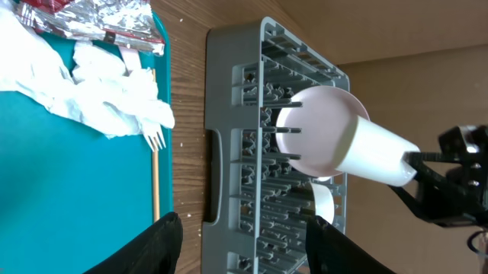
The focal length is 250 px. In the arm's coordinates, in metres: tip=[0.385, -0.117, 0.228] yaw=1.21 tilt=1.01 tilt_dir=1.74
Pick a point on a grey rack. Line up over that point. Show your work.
Grey rack: pixel (241, 243)
Spot straight below the gripper: (46, 169)
Error right in the picture ≈ 0.214 m
Error up in the picture ≈ -0.126 m
Picture right, in the arm's axes = (cos(yaw), sin(yaw)) = (cos(1.21), sin(1.21)) = (0.353, 0.936)
Picture up, in the arm's axes = (-sin(yaw), cos(yaw)) = (-0.936, 0.353)
Move = error right × picture right + error up × picture up = 0.214 × (0.353, 0.936) + (-0.126) × (-0.936, 0.353) = (0.193, 0.156) m
Goal = tip + move = (0.385, -0.117) + (0.193, 0.156) = (0.578, 0.039) m
Distance to move = √(0.193² + 0.156²) = 0.248 m
Lined up before moving (within 0.02 m)? 0.248 ≥ 0.02, so no
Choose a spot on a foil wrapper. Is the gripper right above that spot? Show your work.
Foil wrapper: pixel (112, 21)
Spot straight below the gripper: (46, 169)
Error right in the picture ≈ 0.046 m
Error up in the picture ≈ 0.149 m
Picture right, in the arm's axes = (cos(yaw), sin(yaw)) = (cos(1.21), sin(1.21)) = (0.353, 0.936)
Picture up, in the arm's axes = (-sin(yaw), cos(yaw)) = (-0.936, 0.353)
Move = error right × picture right + error up × picture up = 0.046 × (0.353, 0.936) + 0.149 × (-0.936, 0.353) = (-0.123, 0.096) m
Goal = tip + move = (0.385, -0.117) + (-0.123, 0.096) = (0.262, -0.021) m
Distance to move = √((-0.123)² + 0.096²) = 0.156 m
Lined up (within 0.02 m)? 0.156 ≥ 0.02, so no
